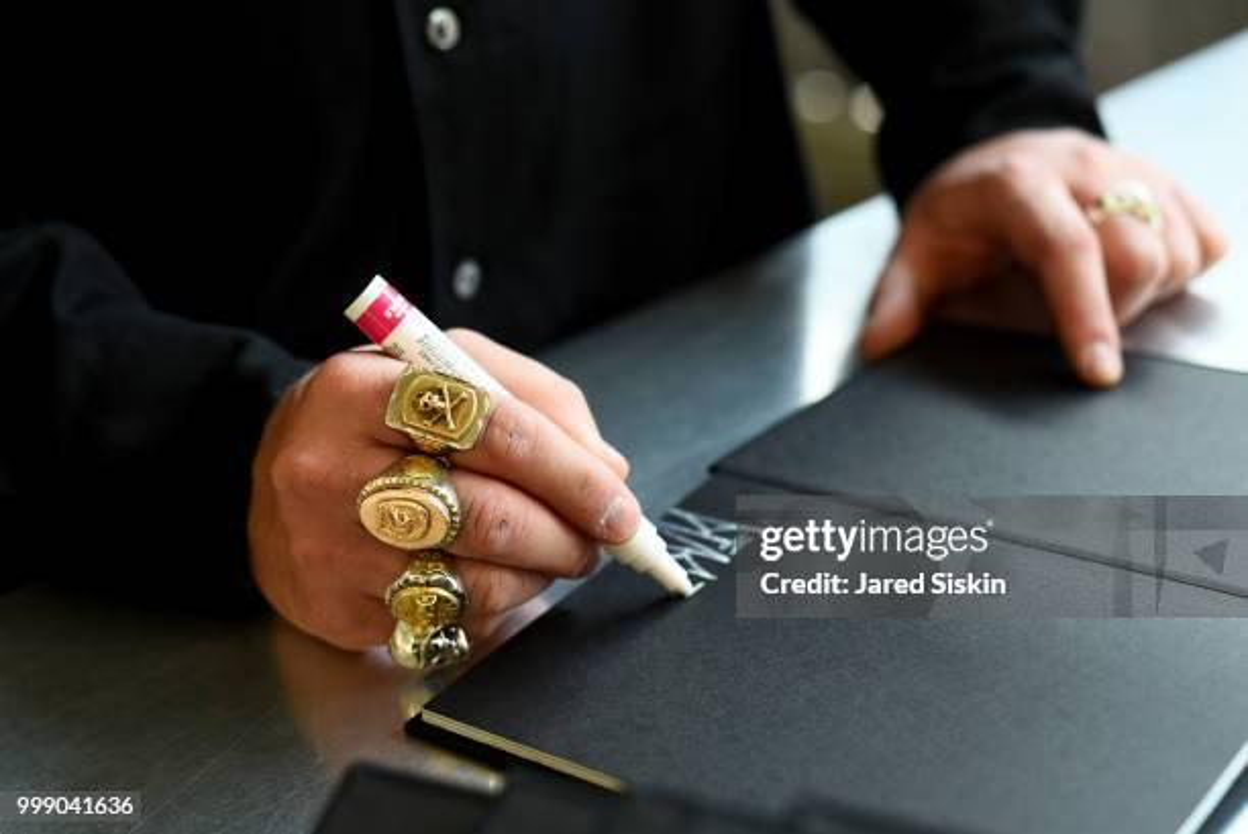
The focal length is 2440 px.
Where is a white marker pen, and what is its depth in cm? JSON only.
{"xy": [453, 361], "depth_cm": 63.6}
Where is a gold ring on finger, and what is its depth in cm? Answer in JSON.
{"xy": [410, 504], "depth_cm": 62.8}
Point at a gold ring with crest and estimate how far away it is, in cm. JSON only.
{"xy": [437, 410], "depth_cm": 62.9}
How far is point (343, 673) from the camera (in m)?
0.662
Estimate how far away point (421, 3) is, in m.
0.831
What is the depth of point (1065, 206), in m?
0.844
